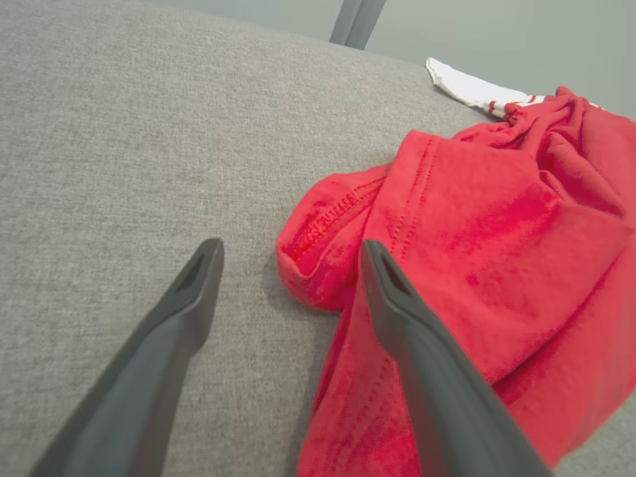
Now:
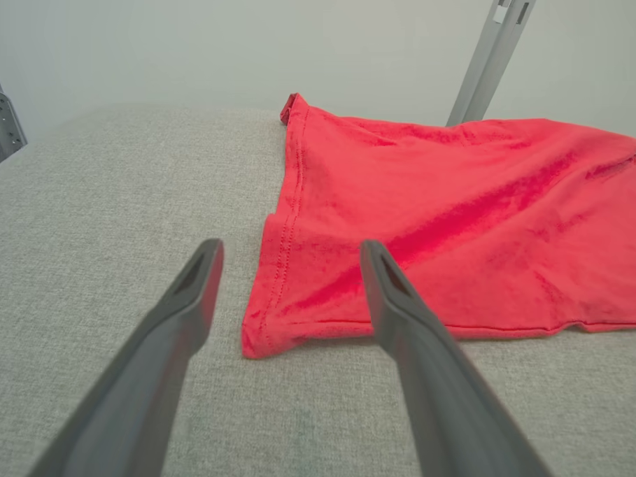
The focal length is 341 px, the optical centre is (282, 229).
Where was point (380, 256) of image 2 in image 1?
on the gripper
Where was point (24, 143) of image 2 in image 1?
out of view
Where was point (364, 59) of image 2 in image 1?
out of view
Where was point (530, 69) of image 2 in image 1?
out of view
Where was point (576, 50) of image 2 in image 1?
out of view
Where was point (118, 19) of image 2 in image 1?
out of view
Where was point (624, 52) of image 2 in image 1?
out of view
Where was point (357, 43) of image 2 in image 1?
out of view
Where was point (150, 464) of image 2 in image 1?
on the gripper
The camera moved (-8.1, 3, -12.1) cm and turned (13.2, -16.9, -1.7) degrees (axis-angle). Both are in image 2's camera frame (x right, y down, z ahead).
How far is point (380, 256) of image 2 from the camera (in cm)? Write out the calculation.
Same point in image 1: it moves with the camera, so can't triangulate
Depth by eye ≈ 9.5 cm
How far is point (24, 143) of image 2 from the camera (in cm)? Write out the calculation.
Same point in image 1: out of view, so can't triangulate
Depth by eye ≈ 81.2 cm
